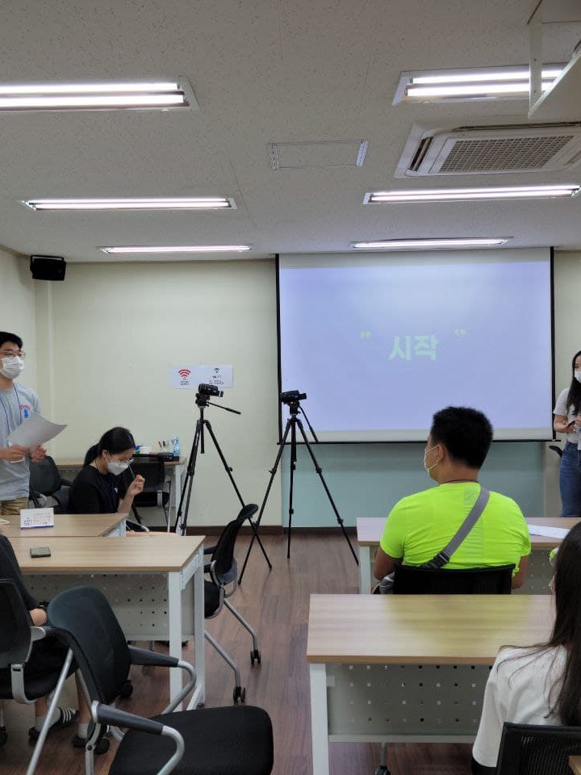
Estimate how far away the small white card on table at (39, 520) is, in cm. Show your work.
Opposite edges: (19, 519), (53, 517)
Physical span ≈ 17.7 cm
Apparent span = sqrt((53 - 19)^2 + (519 - 517)^2) = 34 px
Focal length ≈ 720 px
Distance = focal length * physical span / apparent span = 720 * 17.7 / 34 = 374.8 cm
